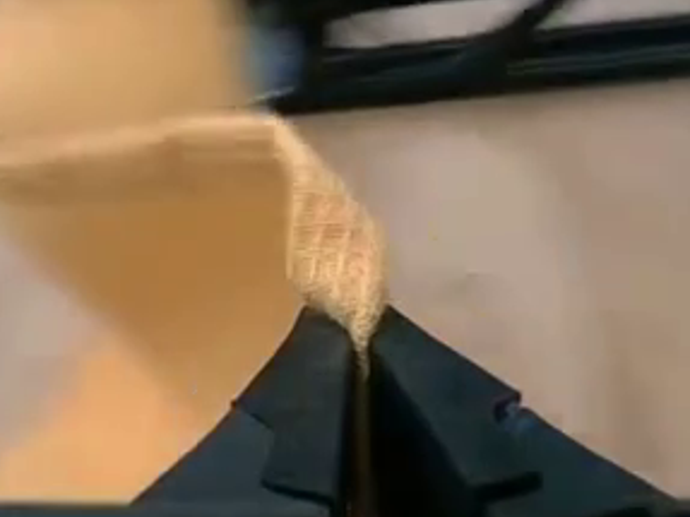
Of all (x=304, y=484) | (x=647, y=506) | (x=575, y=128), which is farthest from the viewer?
(x=575, y=128)

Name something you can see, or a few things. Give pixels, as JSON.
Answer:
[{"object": "towel", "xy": [332, 260]}]

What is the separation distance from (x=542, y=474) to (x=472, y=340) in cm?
42.6

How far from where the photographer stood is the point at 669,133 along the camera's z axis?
0.603 metres

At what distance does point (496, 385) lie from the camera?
0.082m

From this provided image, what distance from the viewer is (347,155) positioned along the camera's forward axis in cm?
63.6

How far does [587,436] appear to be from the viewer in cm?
43.0

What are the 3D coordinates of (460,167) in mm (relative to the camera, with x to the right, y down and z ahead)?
(87, -71, 606)

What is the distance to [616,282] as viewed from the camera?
0.505 m

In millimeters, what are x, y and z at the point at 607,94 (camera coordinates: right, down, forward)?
(213, -135, 650)

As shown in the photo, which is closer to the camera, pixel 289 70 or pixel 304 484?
pixel 304 484

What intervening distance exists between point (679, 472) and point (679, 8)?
1.541ft

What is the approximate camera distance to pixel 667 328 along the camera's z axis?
18.71 inches

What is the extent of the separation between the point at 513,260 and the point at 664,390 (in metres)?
0.127

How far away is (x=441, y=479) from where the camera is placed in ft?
0.239

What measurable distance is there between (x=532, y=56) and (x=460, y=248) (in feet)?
0.750

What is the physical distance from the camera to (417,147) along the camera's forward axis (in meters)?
0.631
